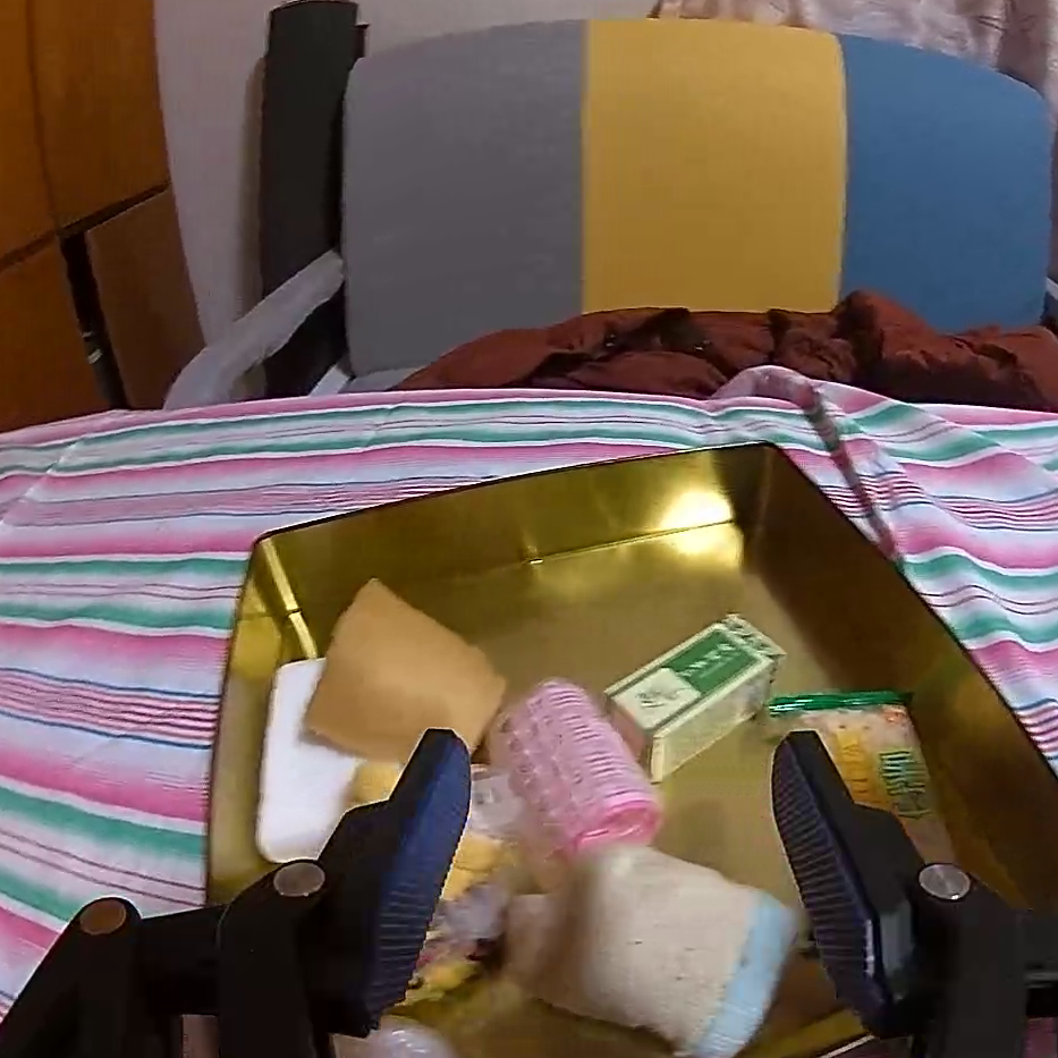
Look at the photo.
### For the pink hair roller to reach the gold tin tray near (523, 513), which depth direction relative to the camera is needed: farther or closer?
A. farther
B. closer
A

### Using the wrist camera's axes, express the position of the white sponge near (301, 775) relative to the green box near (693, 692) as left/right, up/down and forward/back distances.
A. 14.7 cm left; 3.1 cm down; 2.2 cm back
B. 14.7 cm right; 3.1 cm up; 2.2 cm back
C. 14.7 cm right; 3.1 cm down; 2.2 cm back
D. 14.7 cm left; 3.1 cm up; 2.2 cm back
A

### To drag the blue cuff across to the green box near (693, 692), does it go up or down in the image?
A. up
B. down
A

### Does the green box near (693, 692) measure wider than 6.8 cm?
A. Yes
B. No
B

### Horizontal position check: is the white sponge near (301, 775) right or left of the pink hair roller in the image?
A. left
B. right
A

